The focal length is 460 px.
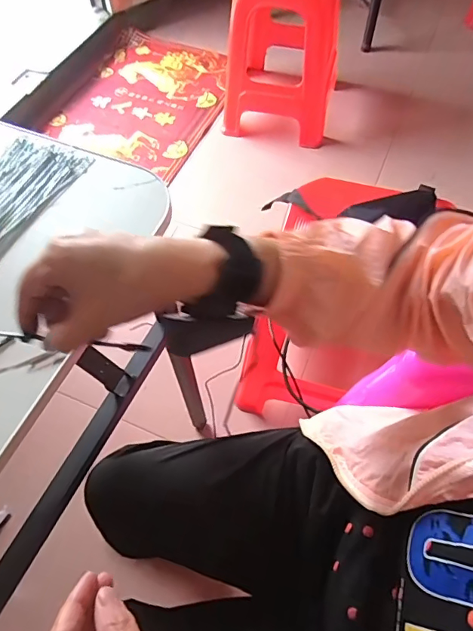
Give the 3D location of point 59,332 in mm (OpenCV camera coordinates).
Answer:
(-116, 11, 298)

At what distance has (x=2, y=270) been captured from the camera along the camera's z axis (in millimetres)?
419

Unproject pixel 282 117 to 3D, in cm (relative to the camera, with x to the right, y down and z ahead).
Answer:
(15.6, -66.8, 152.7)

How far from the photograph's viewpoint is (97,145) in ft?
5.138

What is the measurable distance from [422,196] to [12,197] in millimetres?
593

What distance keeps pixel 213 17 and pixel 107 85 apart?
74.6cm

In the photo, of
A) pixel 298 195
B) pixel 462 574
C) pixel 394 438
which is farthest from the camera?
pixel 298 195

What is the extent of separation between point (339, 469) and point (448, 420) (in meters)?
0.119

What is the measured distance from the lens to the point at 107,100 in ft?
5.663

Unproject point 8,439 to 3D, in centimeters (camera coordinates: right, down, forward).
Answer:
(-17.3, 9.4, 34.9)

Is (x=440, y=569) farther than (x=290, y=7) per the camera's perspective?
No

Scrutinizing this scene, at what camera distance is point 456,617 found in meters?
0.241

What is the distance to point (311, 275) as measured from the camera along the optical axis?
13.00 inches

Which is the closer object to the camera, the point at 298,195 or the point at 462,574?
the point at 462,574

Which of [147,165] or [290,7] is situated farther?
[147,165]

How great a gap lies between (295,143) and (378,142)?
1.007ft

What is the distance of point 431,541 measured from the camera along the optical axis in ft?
0.882

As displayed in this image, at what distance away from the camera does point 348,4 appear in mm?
2058

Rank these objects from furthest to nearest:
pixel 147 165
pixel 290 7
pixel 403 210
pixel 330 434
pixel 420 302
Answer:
pixel 147 165 → pixel 290 7 → pixel 403 210 → pixel 330 434 → pixel 420 302

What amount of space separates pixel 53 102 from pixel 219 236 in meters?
1.679

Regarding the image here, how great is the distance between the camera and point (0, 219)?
0.439m

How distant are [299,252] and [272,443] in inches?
10.03

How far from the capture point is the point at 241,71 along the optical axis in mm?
1431
